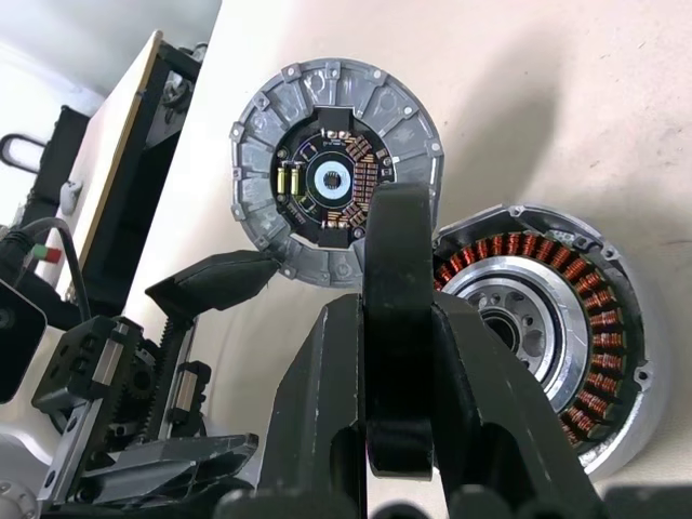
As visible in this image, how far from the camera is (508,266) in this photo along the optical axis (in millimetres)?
160

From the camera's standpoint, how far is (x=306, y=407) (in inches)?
2.45

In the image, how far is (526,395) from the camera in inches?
2.50

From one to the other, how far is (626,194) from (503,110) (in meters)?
0.078

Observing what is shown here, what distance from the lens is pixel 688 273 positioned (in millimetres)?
139

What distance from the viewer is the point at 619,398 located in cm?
12.2

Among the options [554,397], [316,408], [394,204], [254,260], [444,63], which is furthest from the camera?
[444,63]

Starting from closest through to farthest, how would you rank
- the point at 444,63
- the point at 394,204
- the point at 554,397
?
1. the point at 394,204
2. the point at 554,397
3. the point at 444,63

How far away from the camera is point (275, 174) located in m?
0.197

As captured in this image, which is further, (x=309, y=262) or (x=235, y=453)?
(x=309, y=262)

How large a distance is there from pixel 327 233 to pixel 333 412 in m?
0.141

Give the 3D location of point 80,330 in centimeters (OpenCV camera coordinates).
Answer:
(-10.3, 2.8, 16.8)

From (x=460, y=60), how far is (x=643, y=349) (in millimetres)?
191

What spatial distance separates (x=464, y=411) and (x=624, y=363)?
91mm

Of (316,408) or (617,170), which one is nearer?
(316,408)

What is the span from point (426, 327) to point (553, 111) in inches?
6.26

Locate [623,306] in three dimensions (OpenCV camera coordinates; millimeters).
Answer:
(87, 14, 130)

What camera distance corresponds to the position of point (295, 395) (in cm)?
6.6

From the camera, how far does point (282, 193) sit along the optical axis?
0.198 meters

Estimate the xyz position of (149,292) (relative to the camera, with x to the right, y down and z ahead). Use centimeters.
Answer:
(-9.4, 1.6, 20.9)

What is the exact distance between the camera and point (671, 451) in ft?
0.429

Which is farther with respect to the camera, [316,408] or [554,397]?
[554,397]
